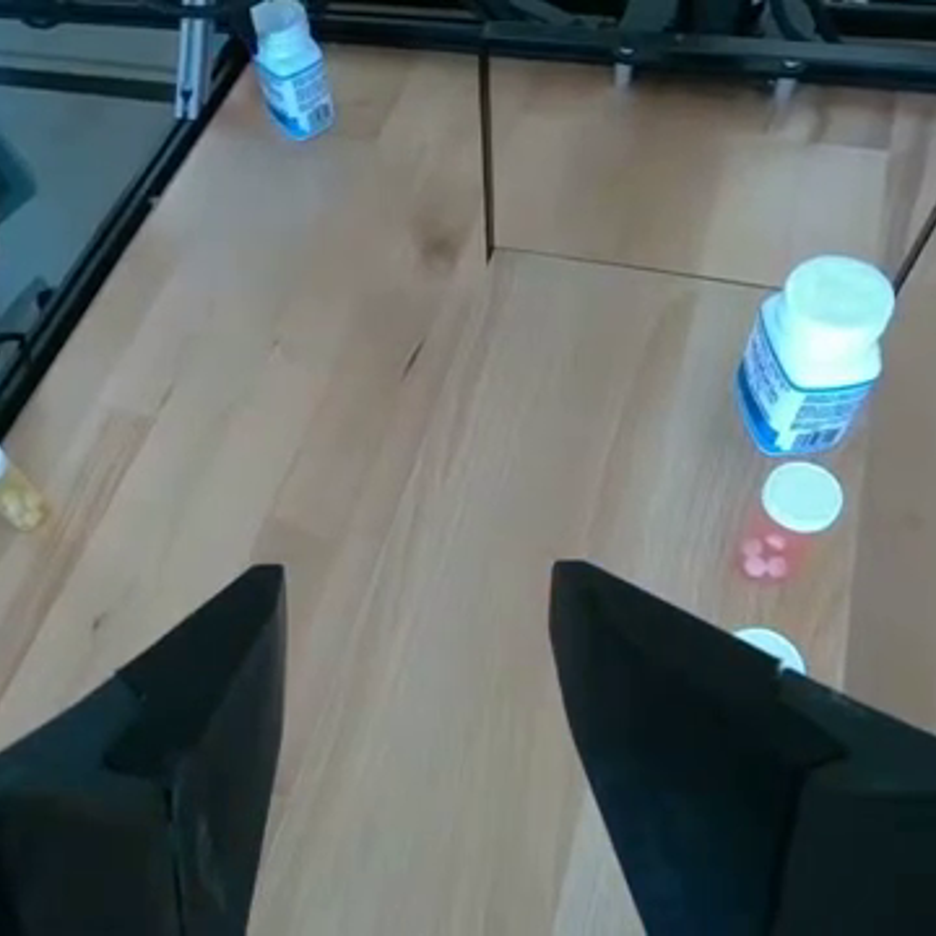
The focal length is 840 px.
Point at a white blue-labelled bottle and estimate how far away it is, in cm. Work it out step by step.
Location: (807, 375)
Edge pixels: (782, 453), (847, 258)
Span in pixels = sqrt((847 - 782)^2 + (453 - 258)^2) = 206 px
Physical span: about 8.8 cm
Depth = focal length * physical span / span in pixels = 840 * 8.8 / 206 = 35.9 cm
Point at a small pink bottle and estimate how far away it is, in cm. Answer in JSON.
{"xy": [802, 503], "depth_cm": 31.0}
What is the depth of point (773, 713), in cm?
6.7
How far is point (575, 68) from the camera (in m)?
0.62
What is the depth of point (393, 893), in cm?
32.3
